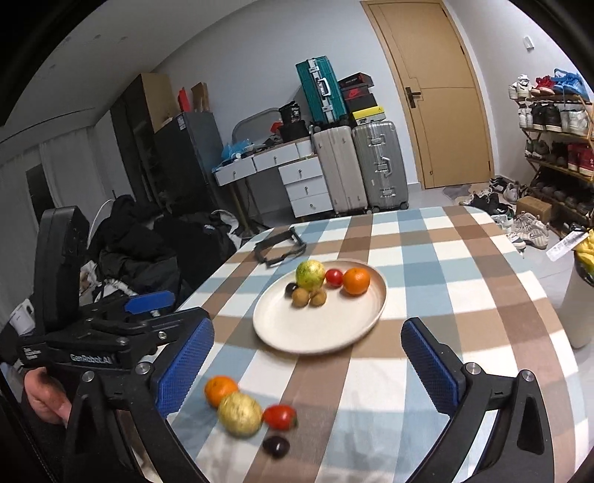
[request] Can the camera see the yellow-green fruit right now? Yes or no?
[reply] yes
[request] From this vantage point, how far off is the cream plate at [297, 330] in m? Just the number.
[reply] 0.307
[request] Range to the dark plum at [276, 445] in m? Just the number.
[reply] 0.150
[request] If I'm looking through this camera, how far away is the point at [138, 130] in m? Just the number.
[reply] 1.844
